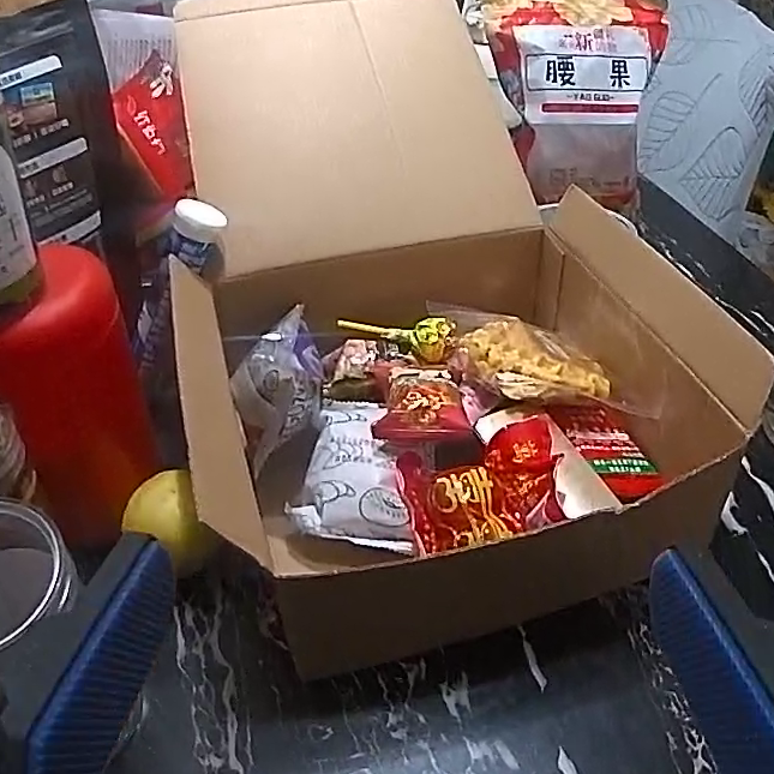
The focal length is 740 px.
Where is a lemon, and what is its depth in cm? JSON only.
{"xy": [157, 510], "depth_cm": 35.2}
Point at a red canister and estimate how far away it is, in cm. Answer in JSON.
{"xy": [58, 364], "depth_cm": 32.0}
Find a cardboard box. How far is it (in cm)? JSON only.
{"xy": [351, 148], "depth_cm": 50.0}
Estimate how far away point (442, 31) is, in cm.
54.8
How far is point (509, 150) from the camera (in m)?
0.522
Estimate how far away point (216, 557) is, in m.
0.386
